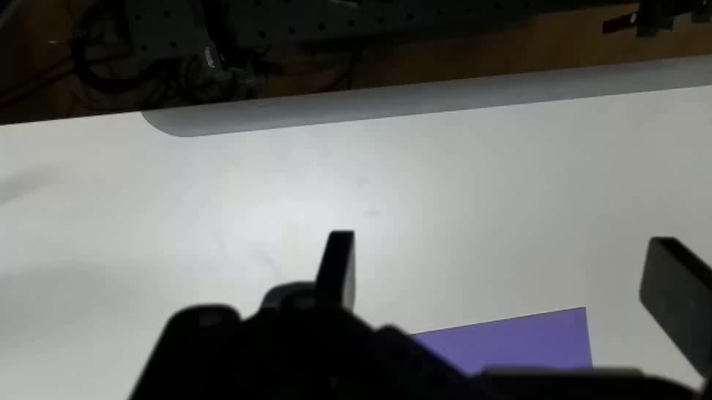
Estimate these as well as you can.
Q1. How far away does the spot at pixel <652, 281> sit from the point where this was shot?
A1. About 15.0 cm

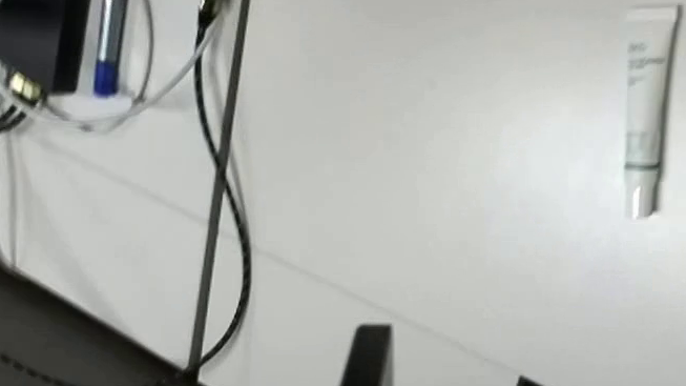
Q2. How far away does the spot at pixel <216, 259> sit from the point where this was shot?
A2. About 78.4 cm

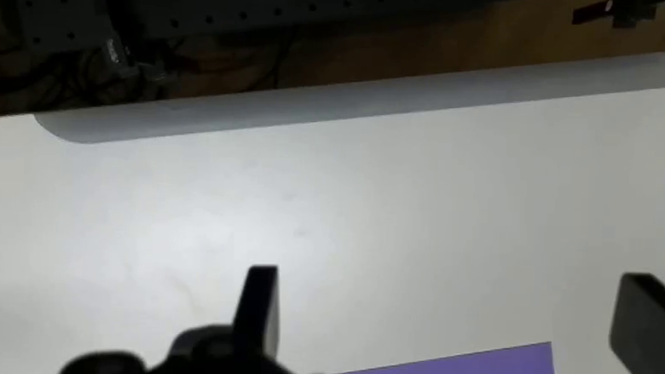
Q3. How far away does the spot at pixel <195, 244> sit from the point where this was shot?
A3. About 65.2 cm

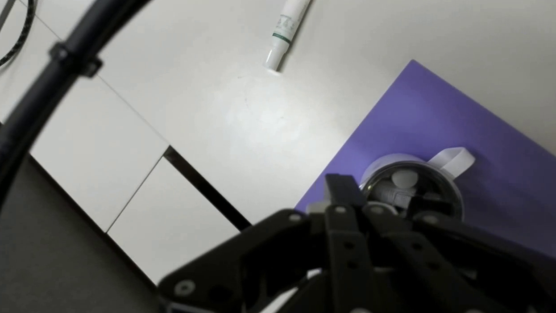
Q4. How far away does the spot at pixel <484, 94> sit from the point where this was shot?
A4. About 33.8 cm

